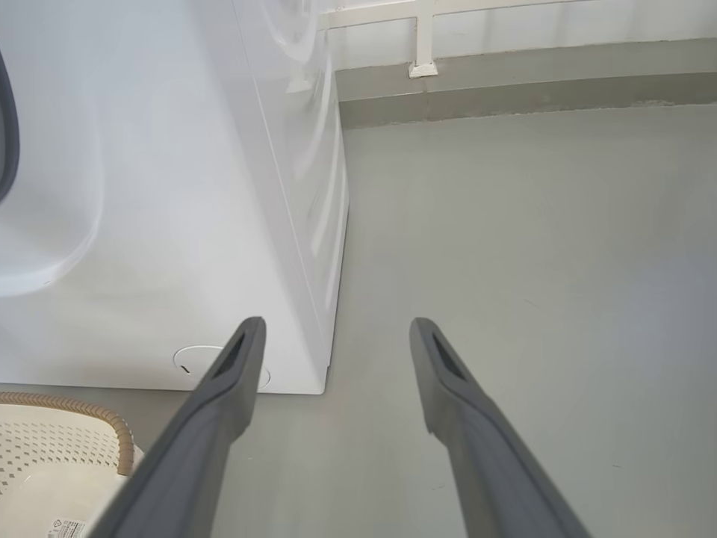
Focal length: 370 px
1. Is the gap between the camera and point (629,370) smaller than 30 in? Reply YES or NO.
YES
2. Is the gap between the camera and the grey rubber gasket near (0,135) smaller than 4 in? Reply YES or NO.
NO
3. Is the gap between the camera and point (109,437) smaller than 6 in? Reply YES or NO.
NO
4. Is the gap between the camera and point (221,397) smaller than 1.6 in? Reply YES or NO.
NO
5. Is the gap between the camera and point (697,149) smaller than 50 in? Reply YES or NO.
YES
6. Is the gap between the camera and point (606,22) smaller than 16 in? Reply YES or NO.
NO
